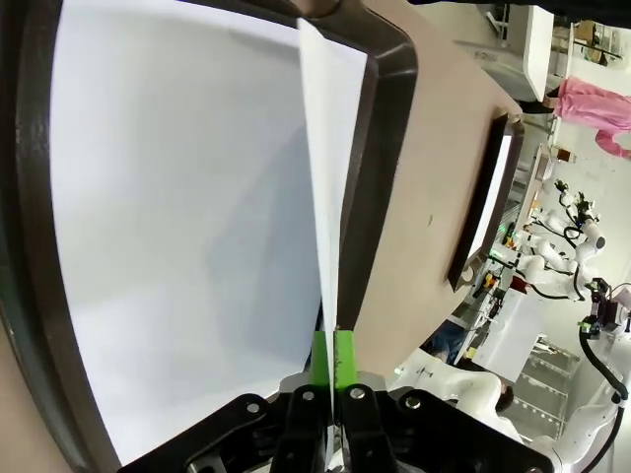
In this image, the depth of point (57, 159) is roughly 12.2 cm.
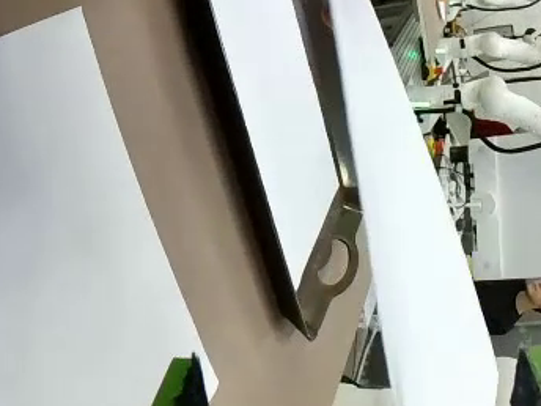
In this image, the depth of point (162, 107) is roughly 39.2 cm.
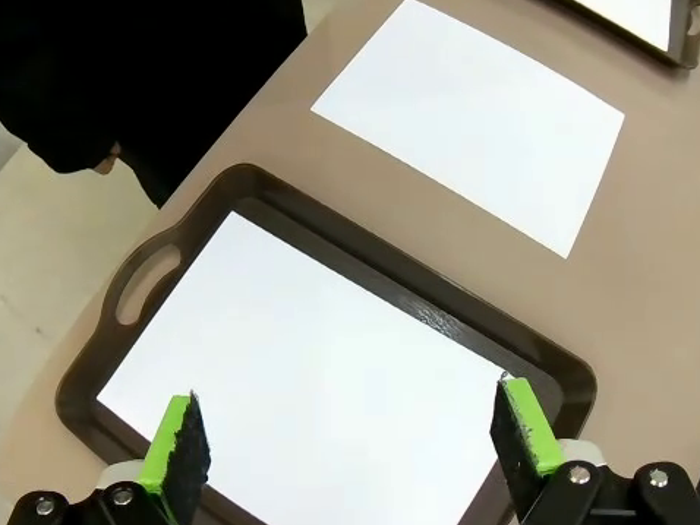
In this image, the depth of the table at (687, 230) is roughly 50.3 cm.
